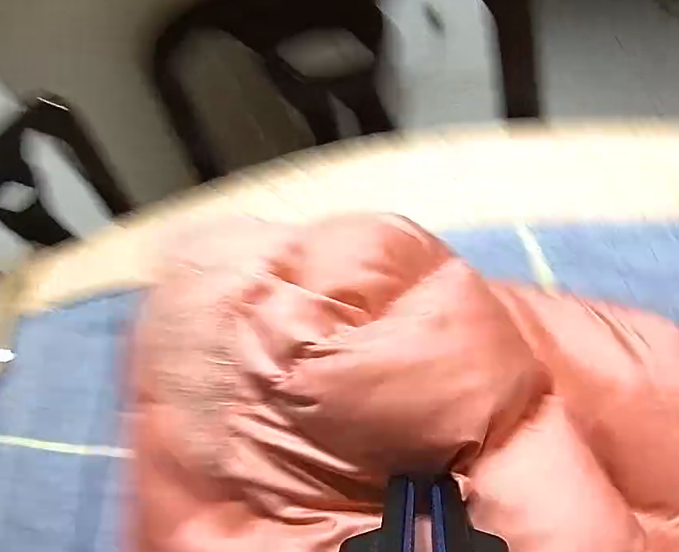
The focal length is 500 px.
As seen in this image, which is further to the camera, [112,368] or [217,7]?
[217,7]

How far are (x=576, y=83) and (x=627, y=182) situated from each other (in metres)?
1.535

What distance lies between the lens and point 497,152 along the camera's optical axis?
13.77 inches

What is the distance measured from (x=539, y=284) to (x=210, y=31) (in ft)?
1.307

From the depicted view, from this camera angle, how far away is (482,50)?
393mm

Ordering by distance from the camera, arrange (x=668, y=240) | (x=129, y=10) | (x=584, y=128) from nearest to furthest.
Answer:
(x=668, y=240) < (x=584, y=128) < (x=129, y=10)

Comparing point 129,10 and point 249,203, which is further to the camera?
point 129,10

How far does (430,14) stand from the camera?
1.277ft

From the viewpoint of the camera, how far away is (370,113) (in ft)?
1.588

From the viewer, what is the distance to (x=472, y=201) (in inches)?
12.81

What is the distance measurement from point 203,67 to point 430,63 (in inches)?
9.09

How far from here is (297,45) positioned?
0.449 meters

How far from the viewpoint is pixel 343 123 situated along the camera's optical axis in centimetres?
50.0

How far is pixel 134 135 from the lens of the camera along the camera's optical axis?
752mm

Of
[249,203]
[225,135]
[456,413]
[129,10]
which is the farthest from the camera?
[129,10]

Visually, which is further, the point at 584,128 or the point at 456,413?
the point at 584,128

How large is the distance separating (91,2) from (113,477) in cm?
74.4

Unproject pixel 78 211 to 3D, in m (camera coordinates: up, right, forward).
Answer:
(0.114, -0.402, 0.685)

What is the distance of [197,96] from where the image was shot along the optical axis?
1.654ft

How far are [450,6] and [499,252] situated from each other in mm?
240

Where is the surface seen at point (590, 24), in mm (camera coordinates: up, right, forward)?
(1170, 1024, 1787)

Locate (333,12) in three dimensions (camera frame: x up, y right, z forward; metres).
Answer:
(0.246, -0.015, 0.415)

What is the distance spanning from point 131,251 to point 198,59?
20.6 cm
